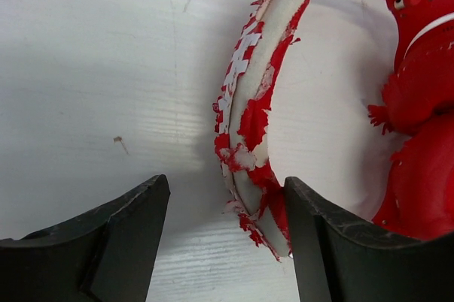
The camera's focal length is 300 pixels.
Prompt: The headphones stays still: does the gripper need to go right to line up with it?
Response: yes

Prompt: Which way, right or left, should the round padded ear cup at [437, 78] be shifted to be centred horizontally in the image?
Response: left

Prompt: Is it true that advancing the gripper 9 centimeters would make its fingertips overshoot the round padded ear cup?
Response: yes

